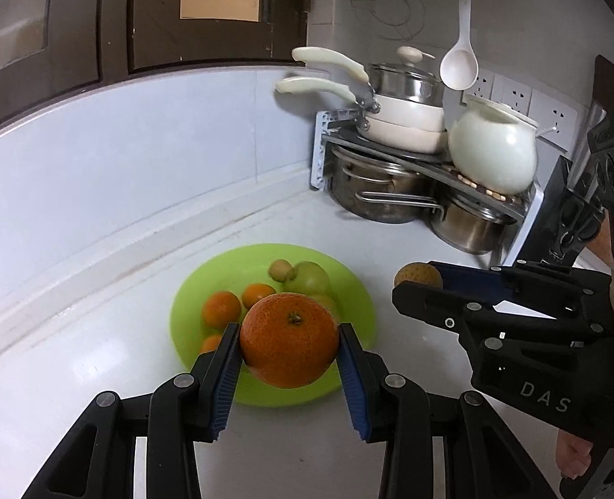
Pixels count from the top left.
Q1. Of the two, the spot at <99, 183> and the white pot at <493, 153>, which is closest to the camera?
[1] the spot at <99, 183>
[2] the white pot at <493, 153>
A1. [1] the spot at <99, 183>

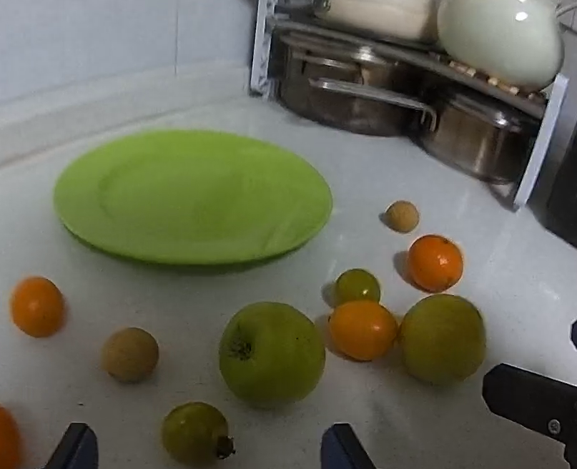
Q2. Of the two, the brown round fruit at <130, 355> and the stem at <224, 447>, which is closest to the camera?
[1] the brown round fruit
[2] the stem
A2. [2] the stem

